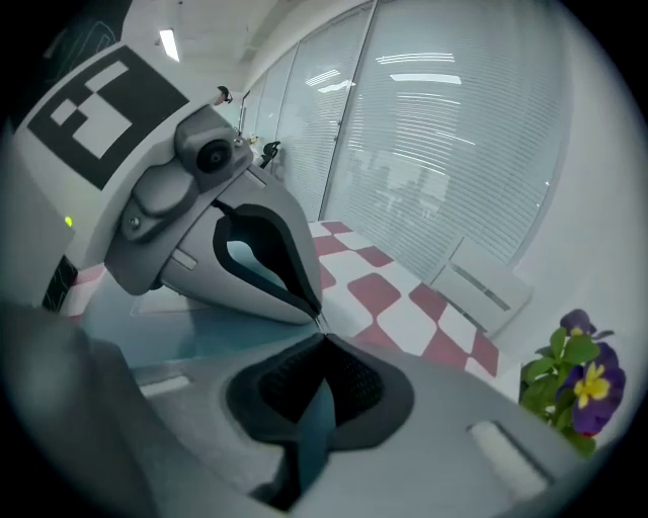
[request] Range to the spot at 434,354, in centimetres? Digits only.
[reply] 15.1
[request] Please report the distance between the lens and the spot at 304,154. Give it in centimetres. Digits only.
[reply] 114.8
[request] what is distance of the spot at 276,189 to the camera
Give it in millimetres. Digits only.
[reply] 111
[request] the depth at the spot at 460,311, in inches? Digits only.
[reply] 18.6
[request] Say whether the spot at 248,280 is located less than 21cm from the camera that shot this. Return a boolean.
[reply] True
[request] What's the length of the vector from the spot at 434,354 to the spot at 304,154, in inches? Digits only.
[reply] 57.4
